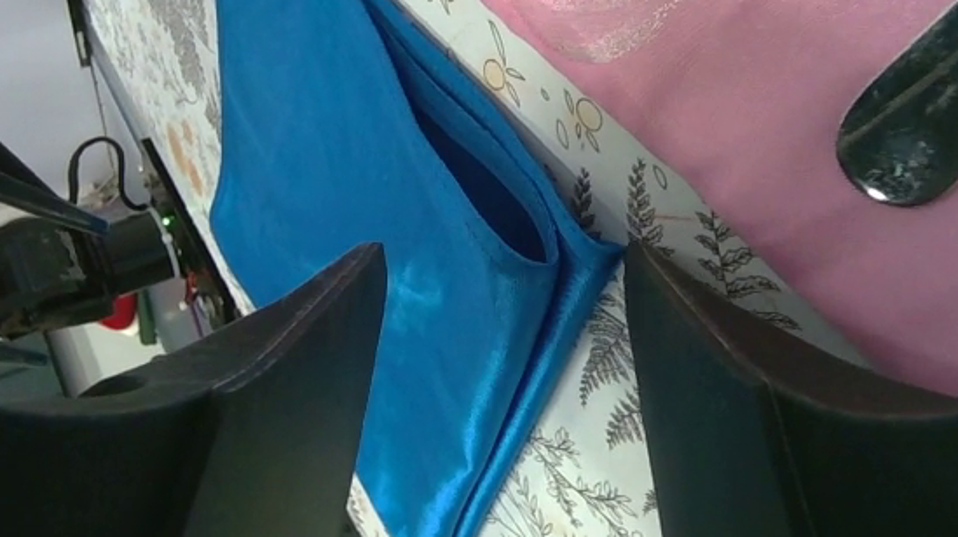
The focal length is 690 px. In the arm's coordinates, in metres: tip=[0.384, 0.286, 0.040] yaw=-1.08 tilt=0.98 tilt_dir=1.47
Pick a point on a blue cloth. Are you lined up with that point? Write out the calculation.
Blue cloth: pixel (360, 136)
Going straight down, the gripper lands at: (546, 240)
Offset right in the picture ~ -0.101 m
Offset up in the picture ~ -0.004 m
Picture right, in the arm's axes = (cos(yaw), sin(yaw)) = (cos(-1.08), sin(-1.08)) = (0.471, -0.882)
Picture up, in the arm's axes = (-sin(yaw), cos(yaw)) = (0.882, 0.471)
Move = offset right * picture right + offset up * picture up = -0.101 * (0.471, -0.882) + (-0.004) * (0.882, 0.471) = (-0.051, 0.087) m
New position = tip + move = (0.384, 0.286) + (-0.051, 0.087) = (0.333, 0.373) m
Distance to move = sqrt((-0.051)**2 + 0.087**2) = 0.101 m
Lined up (within 0.02 m)? 0.101 >= 0.02, so no
